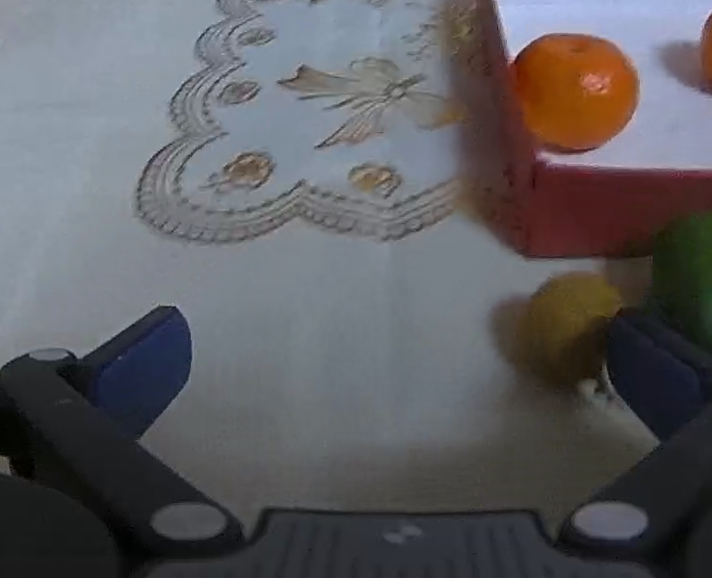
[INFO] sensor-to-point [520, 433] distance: 0.165 meters
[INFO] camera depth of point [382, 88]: 0.280 meters
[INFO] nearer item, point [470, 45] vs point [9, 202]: point [9, 202]
